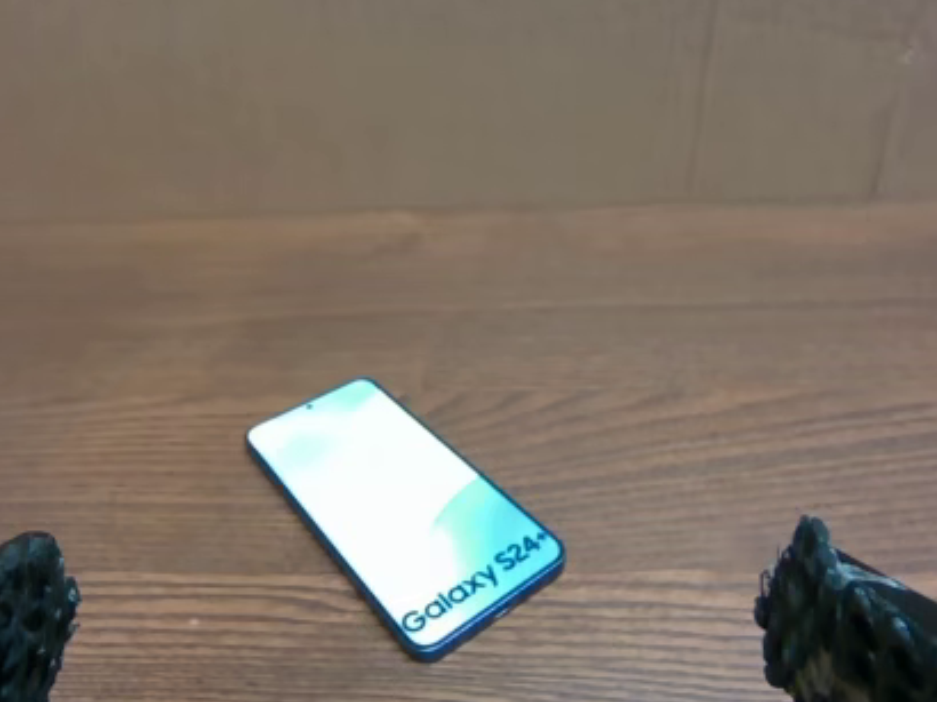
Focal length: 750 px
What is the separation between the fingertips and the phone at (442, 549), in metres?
0.214
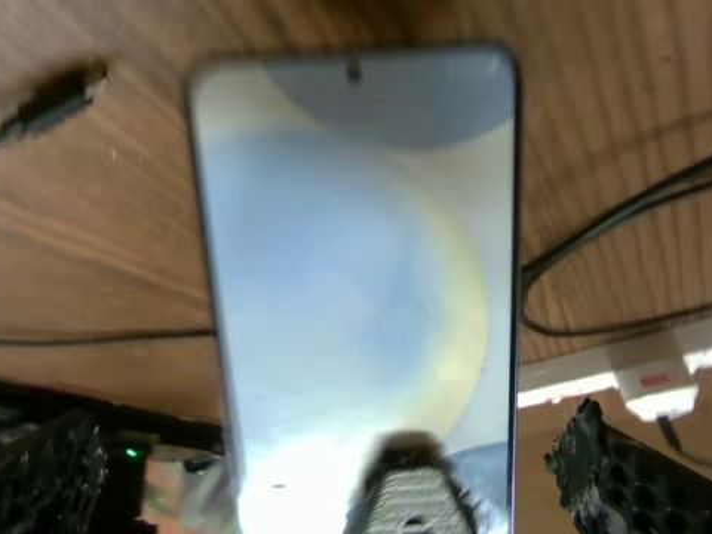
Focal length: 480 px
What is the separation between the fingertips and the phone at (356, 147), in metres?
0.060
